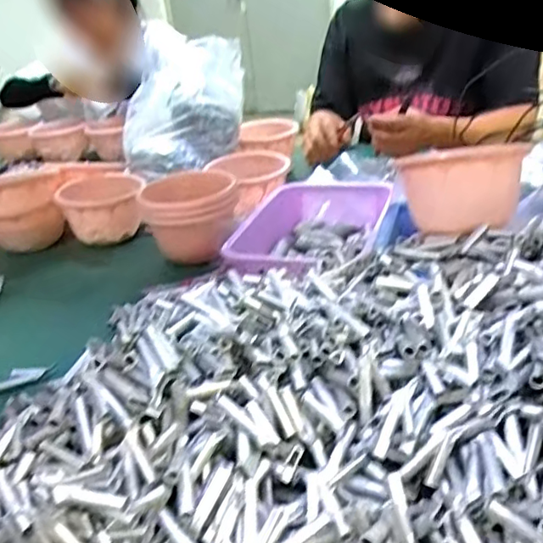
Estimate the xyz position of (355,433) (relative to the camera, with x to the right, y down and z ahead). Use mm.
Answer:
(65, 125, 447)

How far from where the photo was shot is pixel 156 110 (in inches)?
42.43

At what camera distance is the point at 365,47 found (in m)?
1.28

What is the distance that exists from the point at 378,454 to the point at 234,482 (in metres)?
0.11

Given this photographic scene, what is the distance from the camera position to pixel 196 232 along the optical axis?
868 millimetres

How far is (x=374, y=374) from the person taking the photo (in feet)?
1.49

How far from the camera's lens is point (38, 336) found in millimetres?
734

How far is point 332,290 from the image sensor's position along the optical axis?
54.7 centimetres

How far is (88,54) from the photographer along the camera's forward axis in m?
1.53

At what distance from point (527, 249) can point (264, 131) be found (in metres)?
0.75

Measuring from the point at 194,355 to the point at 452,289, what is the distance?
0.23 meters

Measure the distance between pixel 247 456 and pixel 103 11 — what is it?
4.566ft

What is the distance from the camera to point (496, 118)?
89.3 centimetres

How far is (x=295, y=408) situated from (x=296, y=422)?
0.036 ft

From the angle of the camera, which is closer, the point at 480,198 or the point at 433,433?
the point at 433,433

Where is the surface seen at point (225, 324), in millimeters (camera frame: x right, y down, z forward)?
(-39, 44, 486)

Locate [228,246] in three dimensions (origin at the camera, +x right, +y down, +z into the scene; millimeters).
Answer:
(-54, -32, 735)

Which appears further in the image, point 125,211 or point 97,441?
point 125,211

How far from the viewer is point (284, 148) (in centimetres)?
115.8

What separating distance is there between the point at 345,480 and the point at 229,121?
2.531 feet

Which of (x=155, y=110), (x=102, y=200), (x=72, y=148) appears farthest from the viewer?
(x=72, y=148)

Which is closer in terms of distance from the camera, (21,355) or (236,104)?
(21,355)

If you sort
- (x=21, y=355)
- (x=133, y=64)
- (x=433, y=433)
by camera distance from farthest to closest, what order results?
(x=133, y=64)
(x=21, y=355)
(x=433, y=433)
